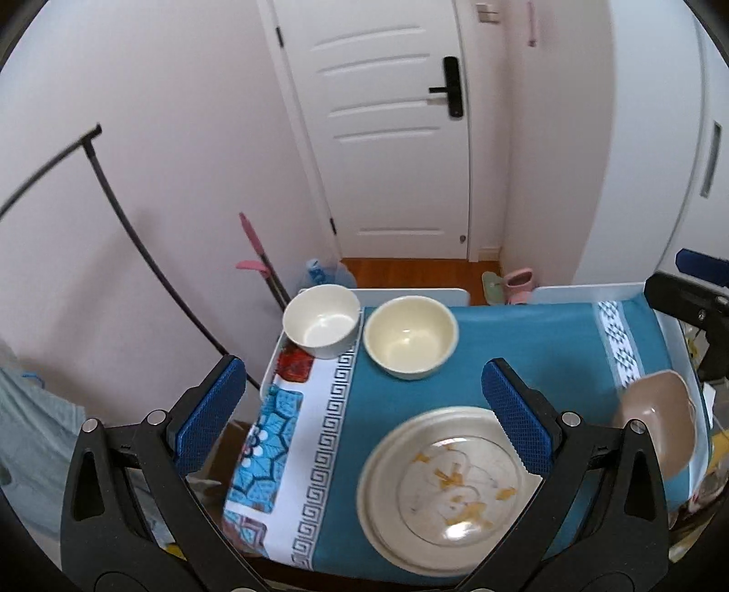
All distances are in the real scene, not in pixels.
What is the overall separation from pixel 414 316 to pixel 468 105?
1102mm

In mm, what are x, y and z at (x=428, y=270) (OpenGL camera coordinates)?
(389, 87, -1652)

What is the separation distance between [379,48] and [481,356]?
125.3 centimetres

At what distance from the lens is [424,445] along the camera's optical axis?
28.8cm

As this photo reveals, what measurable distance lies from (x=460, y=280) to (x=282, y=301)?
1097 mm

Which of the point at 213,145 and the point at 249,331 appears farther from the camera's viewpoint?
the point at 249,331

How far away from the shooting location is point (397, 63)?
0.939 metres

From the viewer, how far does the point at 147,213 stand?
23.17 inches

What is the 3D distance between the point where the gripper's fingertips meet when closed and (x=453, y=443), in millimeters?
240

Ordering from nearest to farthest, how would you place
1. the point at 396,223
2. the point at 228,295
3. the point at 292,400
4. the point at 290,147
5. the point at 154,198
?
the point at 292,400 → the point at 154,198 → the point at 228,295 → the point at 290,147 → the point at 396,223

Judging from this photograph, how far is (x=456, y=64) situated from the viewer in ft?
2.851

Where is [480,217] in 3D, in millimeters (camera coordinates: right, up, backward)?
(647, 369, -1421)

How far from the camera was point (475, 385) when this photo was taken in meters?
0.360

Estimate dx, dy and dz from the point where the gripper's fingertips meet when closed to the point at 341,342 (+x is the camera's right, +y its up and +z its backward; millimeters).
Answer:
(-31, -49, -272)

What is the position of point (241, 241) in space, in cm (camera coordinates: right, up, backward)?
(-47.0, 16.9, -100.5)

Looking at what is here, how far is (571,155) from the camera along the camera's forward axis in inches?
19.20

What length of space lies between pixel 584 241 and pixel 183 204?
1.092 meters

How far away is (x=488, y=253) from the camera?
61.64 inches

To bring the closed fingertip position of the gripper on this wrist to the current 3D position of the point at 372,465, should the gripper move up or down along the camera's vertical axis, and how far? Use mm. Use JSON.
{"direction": "down", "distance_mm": 181}

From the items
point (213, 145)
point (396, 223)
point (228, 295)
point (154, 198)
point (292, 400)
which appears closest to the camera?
point (292, 400)

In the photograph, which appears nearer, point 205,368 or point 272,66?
point 205,368

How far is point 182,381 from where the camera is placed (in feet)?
2.352

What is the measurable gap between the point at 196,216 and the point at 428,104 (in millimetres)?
1061

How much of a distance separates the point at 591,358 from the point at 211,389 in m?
0.499

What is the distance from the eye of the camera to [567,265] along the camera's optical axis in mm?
593

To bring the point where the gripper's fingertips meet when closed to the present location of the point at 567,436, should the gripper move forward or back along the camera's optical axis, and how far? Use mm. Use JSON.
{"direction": "back", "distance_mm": 75}

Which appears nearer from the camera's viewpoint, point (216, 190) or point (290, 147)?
point (216, 190)
